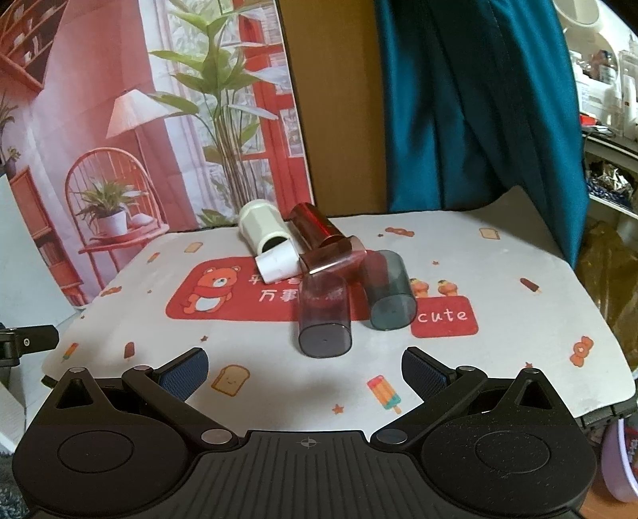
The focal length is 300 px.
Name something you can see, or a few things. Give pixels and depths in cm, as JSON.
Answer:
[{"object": "printed mat", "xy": [279, 383], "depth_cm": 33.5}, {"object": "dark red cup", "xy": [313, 226], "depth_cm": 53.4}, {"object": "smoky grey cup", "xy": [325, 319], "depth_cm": 32.8}, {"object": "short red cup", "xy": [333, 256], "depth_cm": 42.8}, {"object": "small white cup", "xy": [279, 264], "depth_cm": 47.1}, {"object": "teal curtain", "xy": [459, 100], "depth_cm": 41.3}]

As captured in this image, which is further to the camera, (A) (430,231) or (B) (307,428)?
(A) (430,231)

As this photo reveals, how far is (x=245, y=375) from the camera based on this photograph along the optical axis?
351 millimetres

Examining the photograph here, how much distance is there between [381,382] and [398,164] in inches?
17.84

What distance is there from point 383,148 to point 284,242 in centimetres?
32.6

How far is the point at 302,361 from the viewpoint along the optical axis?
1.169ft

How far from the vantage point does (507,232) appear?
1.651 feet

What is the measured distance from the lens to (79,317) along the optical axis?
0.50 metres

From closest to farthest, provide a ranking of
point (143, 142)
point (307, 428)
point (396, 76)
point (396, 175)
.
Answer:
point (307, 428) → point (396, 76) → point (396, 175) → point (143, 142)

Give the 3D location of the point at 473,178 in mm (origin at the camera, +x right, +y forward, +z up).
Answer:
(350, 538, 214)

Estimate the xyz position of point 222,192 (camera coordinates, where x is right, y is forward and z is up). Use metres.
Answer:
(-0.269, 0.866, 0.267)

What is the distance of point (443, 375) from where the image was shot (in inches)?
3.58

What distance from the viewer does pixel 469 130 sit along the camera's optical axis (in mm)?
452

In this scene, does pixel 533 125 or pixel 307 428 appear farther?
pixel 533 125

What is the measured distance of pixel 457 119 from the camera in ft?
1.45

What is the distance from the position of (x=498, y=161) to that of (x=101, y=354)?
81.9cm

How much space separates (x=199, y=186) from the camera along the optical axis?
0.85 metres

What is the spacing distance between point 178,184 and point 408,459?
3.158 feet
